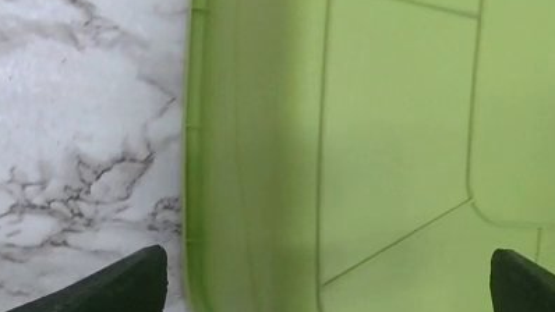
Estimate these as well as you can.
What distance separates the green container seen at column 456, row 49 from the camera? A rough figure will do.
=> 8 inches, roughly.
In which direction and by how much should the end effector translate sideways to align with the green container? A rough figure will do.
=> Close to 2 inches right.
